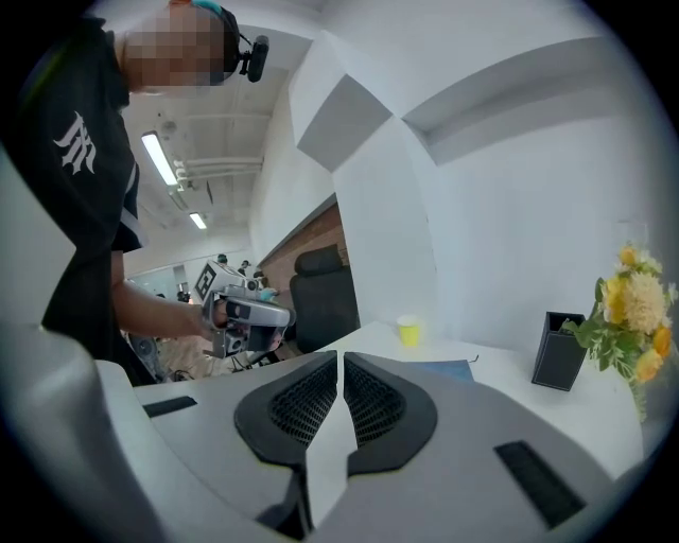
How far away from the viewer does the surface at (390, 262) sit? 21.5 inches
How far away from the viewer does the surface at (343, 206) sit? 27.5 inches
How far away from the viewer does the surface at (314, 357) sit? 3.9 inches
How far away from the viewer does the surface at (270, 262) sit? 129.2 inches
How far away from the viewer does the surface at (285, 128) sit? 45.9 inches
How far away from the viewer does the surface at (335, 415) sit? 10.0 inches
